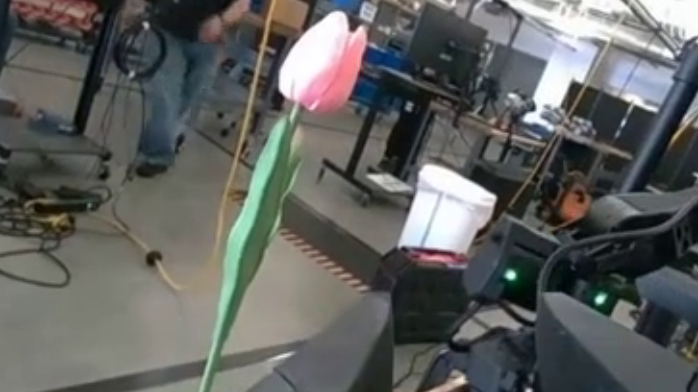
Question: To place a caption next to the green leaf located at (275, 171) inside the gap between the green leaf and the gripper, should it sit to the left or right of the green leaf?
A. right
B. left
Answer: A

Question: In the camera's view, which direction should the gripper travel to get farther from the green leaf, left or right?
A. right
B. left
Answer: A

